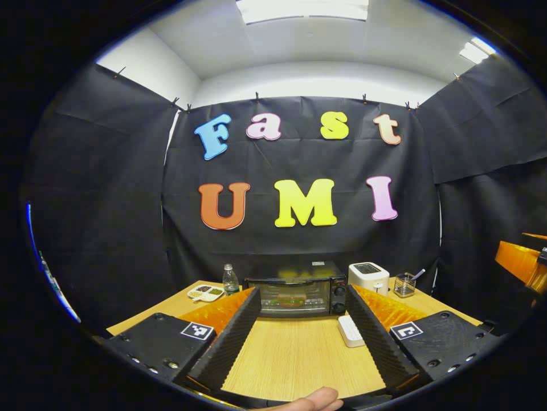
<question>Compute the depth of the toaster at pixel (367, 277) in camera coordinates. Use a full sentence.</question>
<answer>The camera sees the toaster at pixel (367, 277) at a depth of 50.8 cm.</answer>
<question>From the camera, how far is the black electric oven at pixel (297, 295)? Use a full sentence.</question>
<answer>The black electric oven at pixel (297, 295) is at a depth of 51.8 cm.</answer>
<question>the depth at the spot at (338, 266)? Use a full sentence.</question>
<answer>The distance from the camera to the spot at (338, 266) comes out to 86.8 cm.</answer>
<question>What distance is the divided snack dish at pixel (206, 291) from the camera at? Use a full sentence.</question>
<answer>As far as I can tell, the divided snack dish at pixel (206, 291) is 69.4 cm from the camera.</answer>
